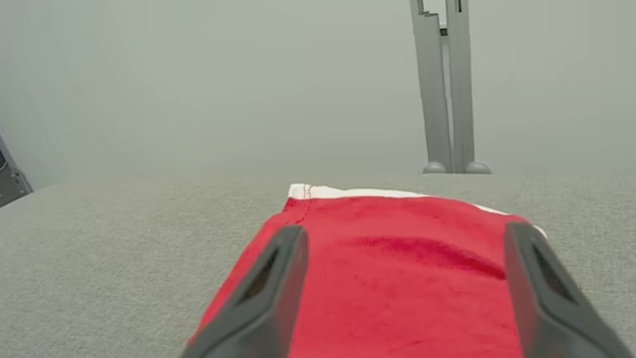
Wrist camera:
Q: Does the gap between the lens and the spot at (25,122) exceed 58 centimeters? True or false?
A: True.
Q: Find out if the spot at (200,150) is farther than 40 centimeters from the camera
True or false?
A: True.
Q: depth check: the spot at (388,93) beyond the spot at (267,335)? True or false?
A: True.
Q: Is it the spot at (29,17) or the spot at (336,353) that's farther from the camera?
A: The spot at (29,17).
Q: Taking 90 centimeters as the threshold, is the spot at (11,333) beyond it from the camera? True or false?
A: False.
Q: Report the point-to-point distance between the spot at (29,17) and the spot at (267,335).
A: 111.3 centimeters.
